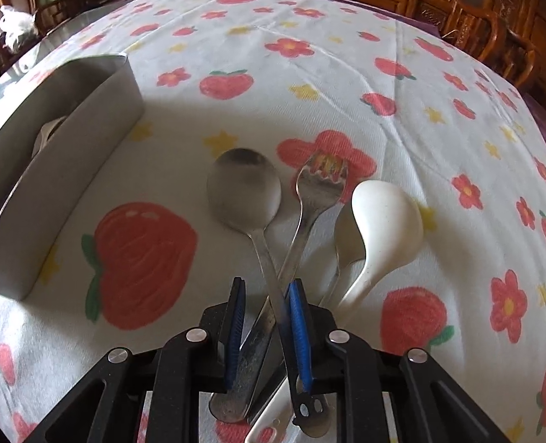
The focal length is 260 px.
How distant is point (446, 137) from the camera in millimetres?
196

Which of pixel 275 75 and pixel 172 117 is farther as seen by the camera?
pixel 275 75

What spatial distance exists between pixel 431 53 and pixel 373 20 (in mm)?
130

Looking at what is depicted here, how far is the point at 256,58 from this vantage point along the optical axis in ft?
0.77

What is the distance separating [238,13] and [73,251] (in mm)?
411

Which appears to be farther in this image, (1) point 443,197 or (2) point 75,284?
(1) point 443,197

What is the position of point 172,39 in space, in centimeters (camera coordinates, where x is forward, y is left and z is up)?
(26.9, 13.5, 25.1)

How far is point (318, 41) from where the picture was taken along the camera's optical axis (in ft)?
0.87

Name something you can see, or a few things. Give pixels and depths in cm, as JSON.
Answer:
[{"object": "metal spoon", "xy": [246, 192], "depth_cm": 15.1}]

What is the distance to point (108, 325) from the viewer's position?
0.382ft

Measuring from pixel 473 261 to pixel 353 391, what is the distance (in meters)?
0.15

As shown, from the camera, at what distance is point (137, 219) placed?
147 mm

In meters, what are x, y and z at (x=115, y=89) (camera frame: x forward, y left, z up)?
(0.146, 0.115, 0.098)

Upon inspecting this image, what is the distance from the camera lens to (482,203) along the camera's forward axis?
0.17 m

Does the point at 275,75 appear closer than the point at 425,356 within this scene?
No

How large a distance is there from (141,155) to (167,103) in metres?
0.06

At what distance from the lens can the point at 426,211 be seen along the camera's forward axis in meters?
0.16

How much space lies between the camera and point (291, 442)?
9.4 cm
